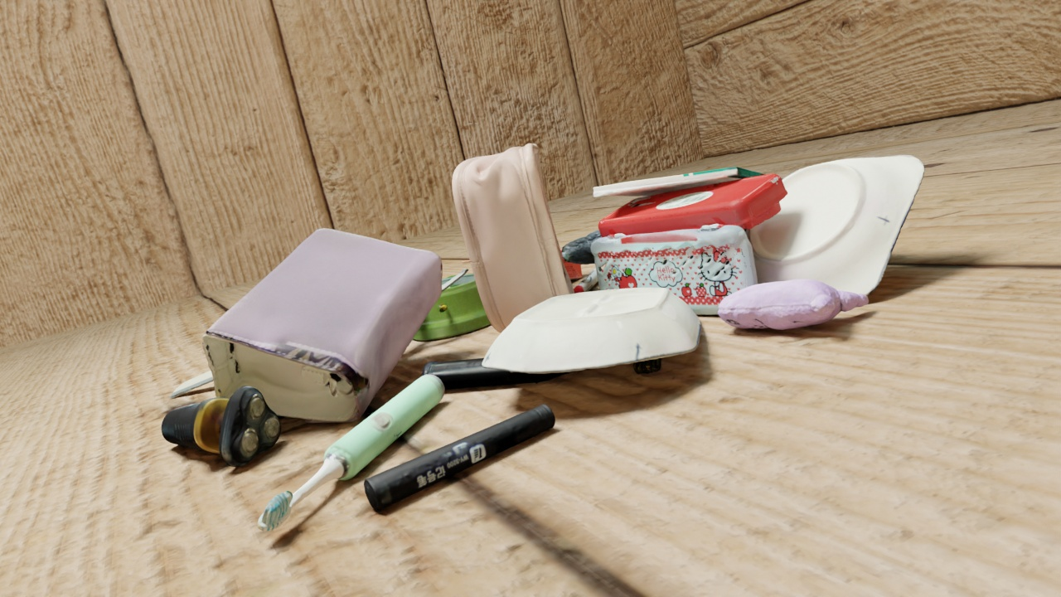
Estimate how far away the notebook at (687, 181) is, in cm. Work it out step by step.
Edges: (592, 195), (760, 172)
Physical size ≈ 18.6 cm
Size in pixels = sqrt((760 - 592)^2 + (195 - 172)^2) = 170 px
Focal length ≈ 760 px
Distance = focal length * physical size / size in pixels = 760 * 18.6 / 170 = 83.2 cm
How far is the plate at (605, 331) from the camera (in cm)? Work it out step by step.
Edges: (485, 354), (700, 329)
Physical size ≈ 17.9 cm
Size in pixels = sqrt((700 - 485)^2 + (354 - 329)^2) = 216 px
Distance = focal length * physical size / size in pixels = 760 * 17.9 / 216 = 63.0 cm
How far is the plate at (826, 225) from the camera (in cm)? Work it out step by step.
Edges: (750, 230), (900, 230)
Physical size ≈ 13.6 cm
Size in pixels = 900 - 750 = 150 px
Distance = focal length * physical size / size in pixels = 760 * 13.6 / 150 = 68.9 cm
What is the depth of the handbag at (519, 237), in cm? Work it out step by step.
Edges: (467, 159), (509, 323)
Physical size ≈ 19.2 cm
Size in pixels = sqrt((509 - 467)^2 + (323 - 159)^2) = 169 px
Distance = focal length * physical size / size in pixels = 760 * 19.2 / 169 = 86.3 cm
